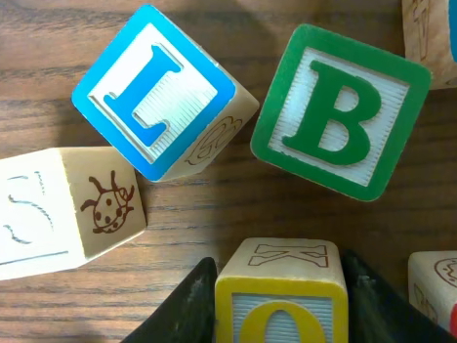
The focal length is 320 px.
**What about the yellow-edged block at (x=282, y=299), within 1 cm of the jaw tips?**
no

